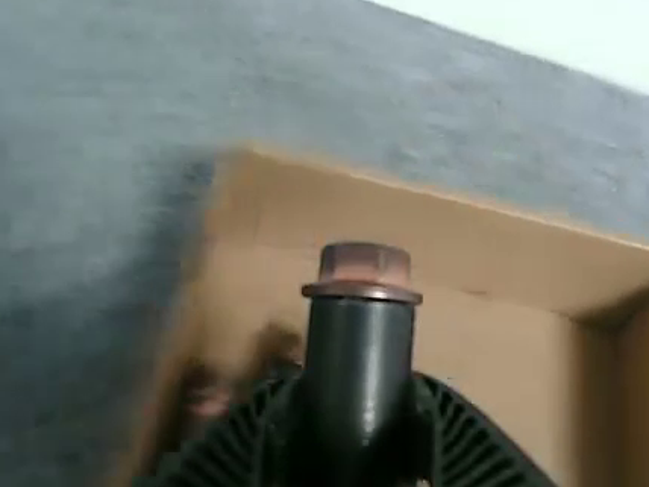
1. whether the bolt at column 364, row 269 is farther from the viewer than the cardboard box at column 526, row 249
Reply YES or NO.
NO.
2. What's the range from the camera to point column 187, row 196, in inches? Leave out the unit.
10.1
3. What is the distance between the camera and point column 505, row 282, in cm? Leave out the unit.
24.1
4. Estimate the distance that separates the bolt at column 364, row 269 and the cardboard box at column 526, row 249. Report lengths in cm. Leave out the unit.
11.6
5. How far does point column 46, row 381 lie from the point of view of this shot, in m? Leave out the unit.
0.214
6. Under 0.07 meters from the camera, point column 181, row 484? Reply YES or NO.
NO.
